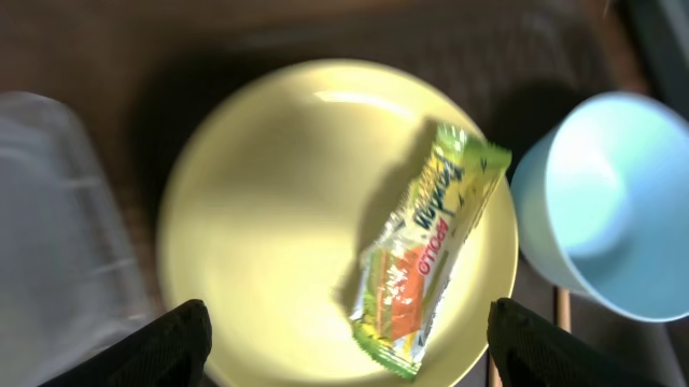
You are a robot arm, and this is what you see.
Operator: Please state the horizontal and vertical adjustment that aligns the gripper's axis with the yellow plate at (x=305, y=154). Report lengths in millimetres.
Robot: left by 23 and up by 4
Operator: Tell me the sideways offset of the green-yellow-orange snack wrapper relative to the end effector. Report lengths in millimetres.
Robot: right by 34
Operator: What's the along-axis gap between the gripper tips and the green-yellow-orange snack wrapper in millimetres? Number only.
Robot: 88
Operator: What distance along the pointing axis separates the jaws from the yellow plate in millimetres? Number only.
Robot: 119
